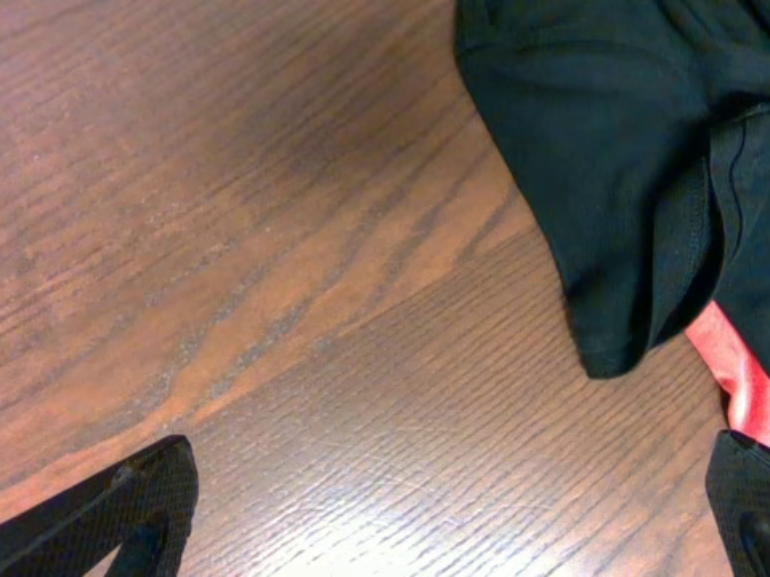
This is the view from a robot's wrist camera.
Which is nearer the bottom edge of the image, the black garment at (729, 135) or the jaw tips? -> the jaw tips
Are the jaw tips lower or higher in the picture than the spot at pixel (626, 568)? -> higher
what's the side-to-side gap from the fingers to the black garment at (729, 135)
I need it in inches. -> 5.0 inches to the right
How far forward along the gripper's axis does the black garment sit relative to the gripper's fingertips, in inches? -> 6.8 inches
